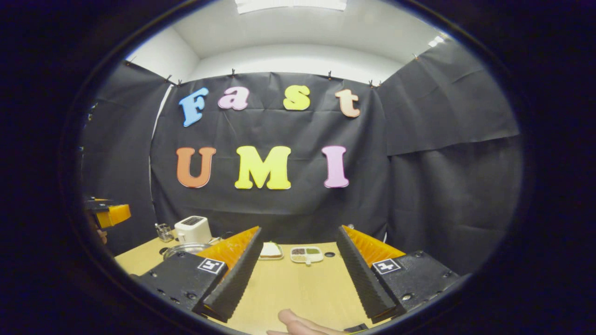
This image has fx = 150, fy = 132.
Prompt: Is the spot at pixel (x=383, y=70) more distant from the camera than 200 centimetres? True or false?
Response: False.

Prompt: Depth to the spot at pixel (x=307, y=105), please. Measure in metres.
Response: 0.975

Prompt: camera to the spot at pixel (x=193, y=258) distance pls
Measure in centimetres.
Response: 6.1

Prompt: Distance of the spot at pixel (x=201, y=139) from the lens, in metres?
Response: 0.850

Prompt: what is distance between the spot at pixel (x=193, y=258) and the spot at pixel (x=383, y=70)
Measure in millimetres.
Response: 1950

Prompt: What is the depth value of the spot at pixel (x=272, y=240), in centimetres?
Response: 89.6

